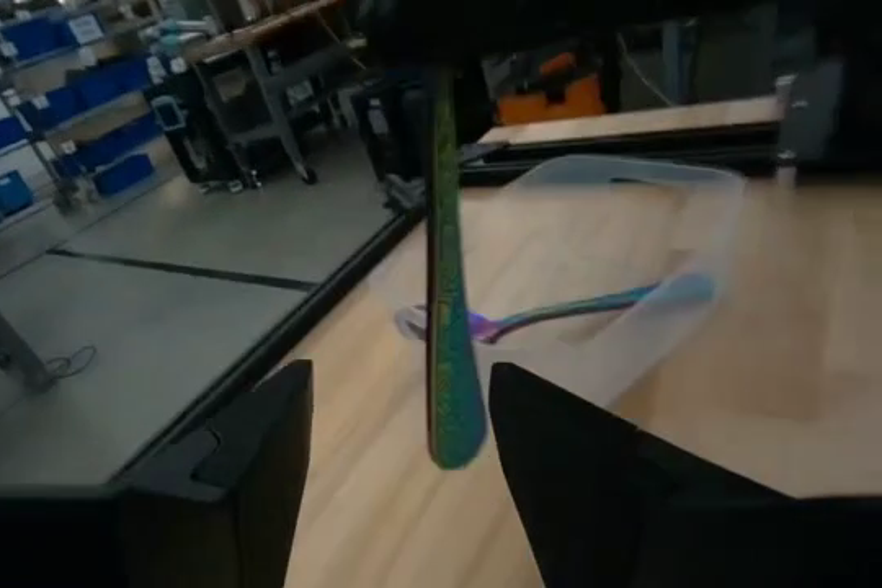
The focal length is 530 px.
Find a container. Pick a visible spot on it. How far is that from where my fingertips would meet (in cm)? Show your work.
Where the fingertips would meet: pixel (411, 391), depth ≈ 11.0 cm
Container: pixel (133, 170), depth ≈ 450.7 cm
Forward = object depth - fingertip depth = 450.7 - 11.0 = 439.7 cm
Right of the fingertips ≈ -197.6 cm
Down from the fingertips ≈ -111.9 cm
Total distance = √(forward² + right² + down²) = √(439.7² + (-197.6)² + (-111.9)²) = 494.9 cm
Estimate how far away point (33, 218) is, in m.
5.065
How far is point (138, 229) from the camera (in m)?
3.869
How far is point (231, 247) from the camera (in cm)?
300.3
